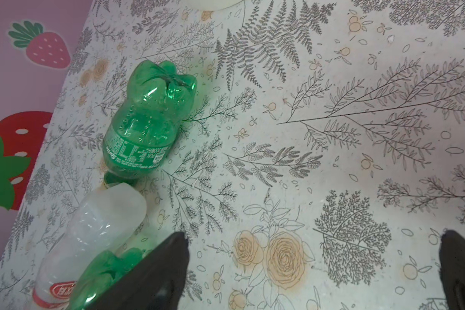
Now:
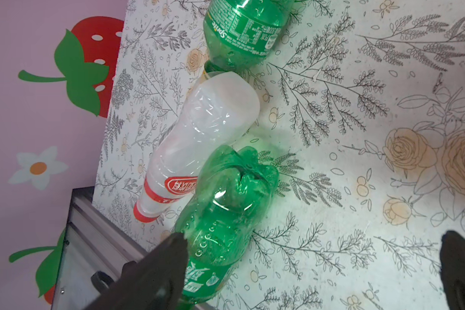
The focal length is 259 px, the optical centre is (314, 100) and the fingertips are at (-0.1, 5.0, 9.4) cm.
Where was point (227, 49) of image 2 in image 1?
[118, 166]
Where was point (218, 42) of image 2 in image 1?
[111, 161]
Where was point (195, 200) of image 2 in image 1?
[71, 306]
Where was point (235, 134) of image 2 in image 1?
[117, 240]
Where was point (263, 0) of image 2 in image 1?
[145, 132]
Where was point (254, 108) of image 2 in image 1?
[138, 215]
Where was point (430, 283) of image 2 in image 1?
out of view
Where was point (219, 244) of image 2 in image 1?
out of view
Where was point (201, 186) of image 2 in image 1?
[76, 293]
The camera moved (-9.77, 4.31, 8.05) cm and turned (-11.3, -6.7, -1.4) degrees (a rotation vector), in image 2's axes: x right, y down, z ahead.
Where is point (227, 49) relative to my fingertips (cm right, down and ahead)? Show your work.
In image 1: (118, 166)
Lens distortion: small
With the camera's turn undone = (118, 166) rotated by (11.3, 6.7, 1.4) degrees = (166, 107)
Parallax in x = 166 - 227 = -61 px
Pixels from centre = 166 - 314 = -148 px
Depth = (focal length * move right - pixels from centre * move ahead) / parallax = (259 * (-9.77) - (-148) * 8.05) / (-61) = (-2530.43 - (-1191.4)) / (-61) = -1339.03 / (-61) = 22.0 cm
Right of the camera: about -7.4 cm
Down from the camera: about -4.0 cm
From the fingertips = (right, down, depth) - fingertips = (-7.4, -4.0, 22.0) - (-0.1, 5.0, 9.4) = (-7.3, -9.0, 12.6) cm
Between the fingers? no
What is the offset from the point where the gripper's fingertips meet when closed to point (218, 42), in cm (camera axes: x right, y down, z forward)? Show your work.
In image 1: (111, 161)
Lens distortion: small, but non-square pixels can throw off triangulation
Depth by eye: about 21.2 cm
Right of the camera: about -7.9 cm
Down from the camera: about -4.4 cm
From the fingertips = (right, down, depth) - fingertips = (-7.9, -4.4, 21.2) - (-0.1, 5.0, 9.4) = (-7.8, -9.4, 11.8) cm
Between the fingers? no
